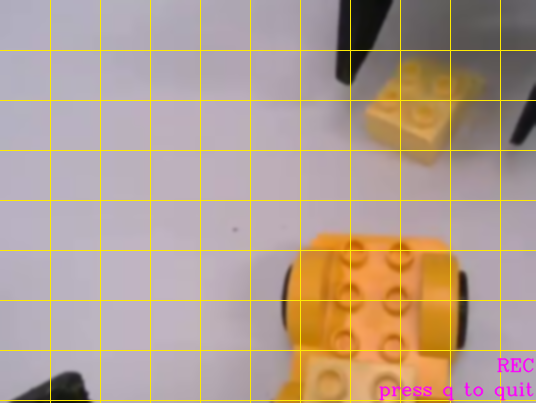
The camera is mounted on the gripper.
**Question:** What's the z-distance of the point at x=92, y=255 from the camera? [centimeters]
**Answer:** 22.8

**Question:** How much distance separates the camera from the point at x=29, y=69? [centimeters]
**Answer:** 30.0

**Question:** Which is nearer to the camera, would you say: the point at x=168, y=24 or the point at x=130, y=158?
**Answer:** point at x=130, y=158

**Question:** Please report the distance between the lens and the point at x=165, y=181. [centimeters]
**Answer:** 23.7

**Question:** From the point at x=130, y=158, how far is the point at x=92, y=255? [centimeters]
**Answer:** 5.0

